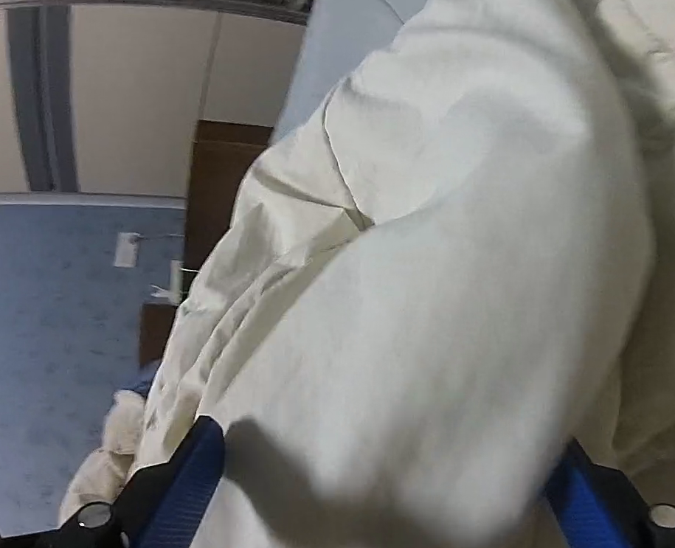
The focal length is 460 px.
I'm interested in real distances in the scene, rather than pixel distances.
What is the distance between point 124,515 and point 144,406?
0.932 meters

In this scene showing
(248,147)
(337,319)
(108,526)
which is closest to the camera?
(108,526)

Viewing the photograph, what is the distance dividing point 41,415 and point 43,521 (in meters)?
0.371

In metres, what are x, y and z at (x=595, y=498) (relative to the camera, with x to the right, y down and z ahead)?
(0.051, 0.045, 0.072)

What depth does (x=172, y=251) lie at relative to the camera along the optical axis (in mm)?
1826

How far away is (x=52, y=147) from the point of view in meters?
1.562

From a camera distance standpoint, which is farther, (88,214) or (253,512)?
(88,214)

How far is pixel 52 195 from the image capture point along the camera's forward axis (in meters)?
1.768

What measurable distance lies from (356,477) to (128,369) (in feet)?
5.322

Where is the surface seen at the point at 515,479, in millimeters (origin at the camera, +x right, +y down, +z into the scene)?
(41, 48, 93)

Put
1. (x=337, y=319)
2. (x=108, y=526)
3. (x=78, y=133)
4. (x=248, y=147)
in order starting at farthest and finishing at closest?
(x=78, y=133)
(x=248, y=147)
(x=337, y=319)
(x=108, y=526)

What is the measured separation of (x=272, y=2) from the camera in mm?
1402

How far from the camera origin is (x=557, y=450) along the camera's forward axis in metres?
0.092

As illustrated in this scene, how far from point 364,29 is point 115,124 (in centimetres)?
135.1

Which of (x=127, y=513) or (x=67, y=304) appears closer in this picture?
(x=127, y=513)

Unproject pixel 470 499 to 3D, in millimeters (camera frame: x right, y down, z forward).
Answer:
(31, 54, 96)

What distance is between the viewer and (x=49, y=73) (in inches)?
50.92

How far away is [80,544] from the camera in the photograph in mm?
60

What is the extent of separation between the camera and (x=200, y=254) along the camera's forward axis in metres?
1.470

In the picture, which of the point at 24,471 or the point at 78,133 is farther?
the point at 78,133

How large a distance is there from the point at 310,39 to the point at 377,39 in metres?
0.384

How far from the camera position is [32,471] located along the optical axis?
3.886ft

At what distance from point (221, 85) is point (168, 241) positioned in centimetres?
69.8
